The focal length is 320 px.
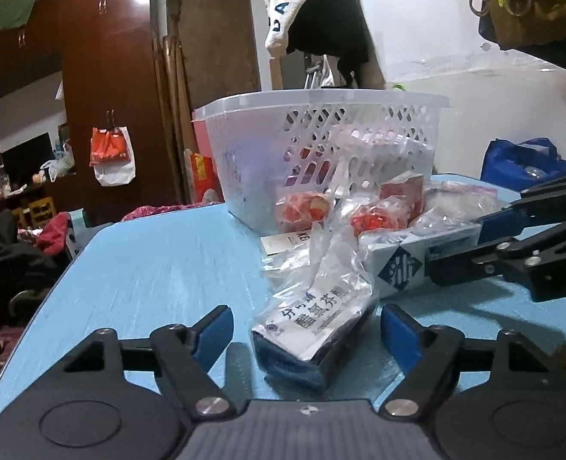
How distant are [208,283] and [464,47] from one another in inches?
40.54

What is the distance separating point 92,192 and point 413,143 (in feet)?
8.160

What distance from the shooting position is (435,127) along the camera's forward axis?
34.5 centimetres

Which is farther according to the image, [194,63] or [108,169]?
[194,63]

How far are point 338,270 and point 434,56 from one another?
43.51 inches

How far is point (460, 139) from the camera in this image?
91.7 cm

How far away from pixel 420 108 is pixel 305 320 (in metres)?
0.293

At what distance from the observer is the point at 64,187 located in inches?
83.23

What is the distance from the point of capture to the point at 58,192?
2108mm

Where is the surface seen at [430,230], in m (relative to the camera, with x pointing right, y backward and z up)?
(0.090, -0.181, 0.000)

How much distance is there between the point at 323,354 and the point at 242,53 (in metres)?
3.051

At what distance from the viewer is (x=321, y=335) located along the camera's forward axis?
0.114 meters

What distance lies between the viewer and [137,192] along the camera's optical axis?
228.5cm

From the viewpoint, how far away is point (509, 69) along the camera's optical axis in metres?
0.637

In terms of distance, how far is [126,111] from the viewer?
6.851 feet

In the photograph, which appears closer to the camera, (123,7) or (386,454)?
(386,454)

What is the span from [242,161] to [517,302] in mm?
242

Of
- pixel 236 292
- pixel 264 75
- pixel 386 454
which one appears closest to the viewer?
pixel 386 454

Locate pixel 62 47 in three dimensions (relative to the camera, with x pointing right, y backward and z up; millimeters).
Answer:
(-1762, -1751, 1430)

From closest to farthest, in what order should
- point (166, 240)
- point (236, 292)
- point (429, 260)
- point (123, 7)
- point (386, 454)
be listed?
1. point (386, 454)
2. point (429, 260)
3. point (236, 292)
4. point (166, 240)
5. point (123, 7)

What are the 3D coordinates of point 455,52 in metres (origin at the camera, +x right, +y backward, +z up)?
(0.547, -0.813, 0.584)

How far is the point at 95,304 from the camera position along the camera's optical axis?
0.205 meters

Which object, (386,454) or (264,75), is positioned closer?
(386,454)
